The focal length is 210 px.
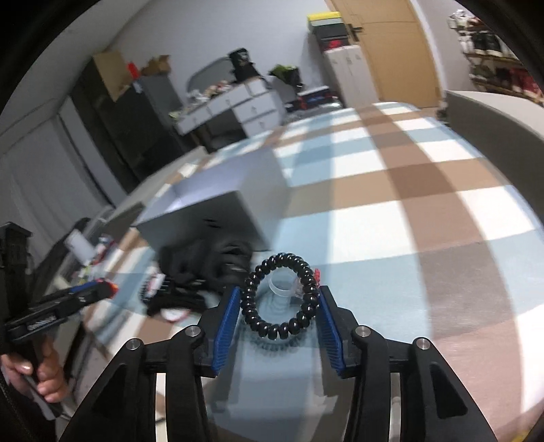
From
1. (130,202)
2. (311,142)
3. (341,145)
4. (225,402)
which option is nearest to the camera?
(225,402)

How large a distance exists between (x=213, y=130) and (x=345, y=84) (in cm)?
150.5

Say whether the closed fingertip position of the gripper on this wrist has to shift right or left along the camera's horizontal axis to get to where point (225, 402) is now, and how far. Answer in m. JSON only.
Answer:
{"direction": "left", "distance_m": 0.033}

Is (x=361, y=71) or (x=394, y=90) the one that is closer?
(x=361, y=71)

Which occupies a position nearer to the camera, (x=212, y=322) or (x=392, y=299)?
(x=212, y=322)

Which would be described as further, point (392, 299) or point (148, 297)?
point (148, 297)

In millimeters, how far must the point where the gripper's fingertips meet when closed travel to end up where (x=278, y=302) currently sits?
17

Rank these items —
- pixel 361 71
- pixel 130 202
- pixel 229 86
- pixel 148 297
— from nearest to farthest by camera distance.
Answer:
pixel 148 297
pixel 130 202
pixel 361 71
pixel 229 86

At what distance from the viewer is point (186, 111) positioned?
160.0 cm

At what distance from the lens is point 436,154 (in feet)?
0.627

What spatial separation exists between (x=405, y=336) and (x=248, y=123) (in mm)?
1870

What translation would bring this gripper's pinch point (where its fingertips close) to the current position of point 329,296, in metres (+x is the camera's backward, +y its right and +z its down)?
(0.027, 0.025, -0.006)

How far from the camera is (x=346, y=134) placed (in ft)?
1.119

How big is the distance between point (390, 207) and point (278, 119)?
1693 millimetres

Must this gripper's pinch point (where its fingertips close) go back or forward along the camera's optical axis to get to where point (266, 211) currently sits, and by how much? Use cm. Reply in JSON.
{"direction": "forward", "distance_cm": 5.6}

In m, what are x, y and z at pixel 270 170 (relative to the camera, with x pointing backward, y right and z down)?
(-0.200, -0.007, -0.064)

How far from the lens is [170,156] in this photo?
1876 mm

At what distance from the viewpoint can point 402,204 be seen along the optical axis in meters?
0.162

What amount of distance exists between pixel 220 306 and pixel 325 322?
0.164ft

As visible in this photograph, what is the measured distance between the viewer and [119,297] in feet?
0.799

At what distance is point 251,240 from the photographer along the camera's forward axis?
183mm

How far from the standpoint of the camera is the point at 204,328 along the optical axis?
0.077 metres

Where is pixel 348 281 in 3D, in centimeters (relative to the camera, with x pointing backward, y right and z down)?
(-13.3, 4.7, 3.0)

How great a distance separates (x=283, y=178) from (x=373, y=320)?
0.564 ft

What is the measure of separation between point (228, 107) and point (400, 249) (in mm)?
1831

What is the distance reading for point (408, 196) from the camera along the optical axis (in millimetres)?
164

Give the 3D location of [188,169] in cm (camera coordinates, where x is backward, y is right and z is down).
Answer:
(-62.5, -29.5, -22.2)
